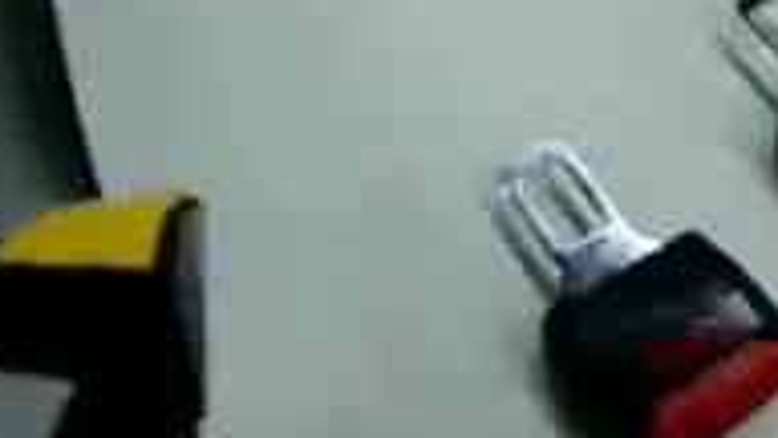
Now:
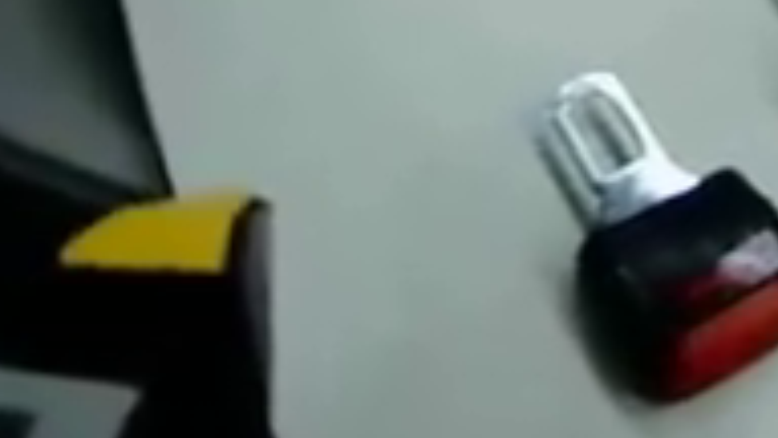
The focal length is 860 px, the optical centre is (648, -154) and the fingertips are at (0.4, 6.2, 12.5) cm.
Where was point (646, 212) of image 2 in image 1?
[610, 281]
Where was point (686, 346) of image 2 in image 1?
[660, 415]
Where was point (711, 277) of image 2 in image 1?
[681, 343]
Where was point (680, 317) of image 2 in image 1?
[651, 386]
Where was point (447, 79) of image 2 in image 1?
[404, 145]
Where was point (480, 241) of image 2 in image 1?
[444, 312]
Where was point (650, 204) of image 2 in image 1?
[614, 272]
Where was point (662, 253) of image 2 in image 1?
[629, 321]
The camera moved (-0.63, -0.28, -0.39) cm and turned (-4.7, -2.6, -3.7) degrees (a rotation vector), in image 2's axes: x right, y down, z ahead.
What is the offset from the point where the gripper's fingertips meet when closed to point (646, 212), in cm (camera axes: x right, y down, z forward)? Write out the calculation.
In image 1: (610, 281)
Lens distortion: too large to triangulate
Depth: about 19.4 cm
Right of the camera: about -0.1 cm
Down from the camera: about 8.8 cm
Offset = (right, down, depth) - fingertips = (-0.1, 8.8, 19.4) - (0.4, 6.2, 12.5) = (-0.5, 2.6, 6.9) cm
Is that point where the fingertips would close? no
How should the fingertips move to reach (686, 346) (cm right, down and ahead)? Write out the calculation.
In image 1: (660, 415)
Lens distortion: too large to triangulate
Depth: about 16.9 cm
Right of the camera: about 0.9 cm
Down from the camera: about 11.2 cm
Offset = (right, down, depth) - fingertips = (0.9, 11.2, 16.9) - (0.4, 6.2, 12.5) = (0.5, 5.0, 4.4) cm
Is that point where the fingertips would close? no
